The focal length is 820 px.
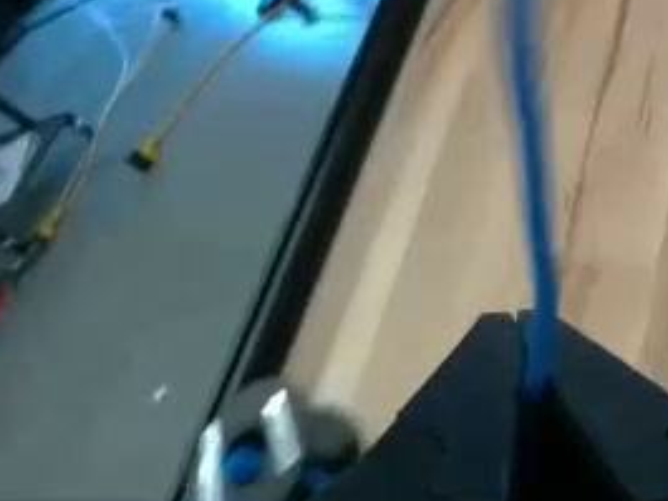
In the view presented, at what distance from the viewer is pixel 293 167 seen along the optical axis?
222.5 cm

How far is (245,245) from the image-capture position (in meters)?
2.17

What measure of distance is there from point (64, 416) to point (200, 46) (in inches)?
60.27

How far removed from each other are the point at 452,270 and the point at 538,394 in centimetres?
28.4

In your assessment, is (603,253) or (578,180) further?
(578,180)

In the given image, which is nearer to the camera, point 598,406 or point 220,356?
point 598,406

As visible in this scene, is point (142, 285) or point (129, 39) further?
point (129, 39)

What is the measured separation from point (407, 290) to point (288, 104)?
2134 millimetres

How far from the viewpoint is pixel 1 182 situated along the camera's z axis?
3321 mm

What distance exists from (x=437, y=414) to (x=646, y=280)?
24.5 cm

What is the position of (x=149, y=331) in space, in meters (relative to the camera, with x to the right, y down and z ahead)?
(-0.481, 0.213, 2.253)

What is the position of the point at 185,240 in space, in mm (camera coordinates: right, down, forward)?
(-417, -30, 2400)

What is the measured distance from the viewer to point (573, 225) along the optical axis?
33.3cm

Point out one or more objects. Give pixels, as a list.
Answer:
- thin blue cord [528, 137]

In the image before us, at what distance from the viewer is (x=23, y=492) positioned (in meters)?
2.22

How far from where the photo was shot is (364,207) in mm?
438

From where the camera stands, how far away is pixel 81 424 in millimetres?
2205

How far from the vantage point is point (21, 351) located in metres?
2.72
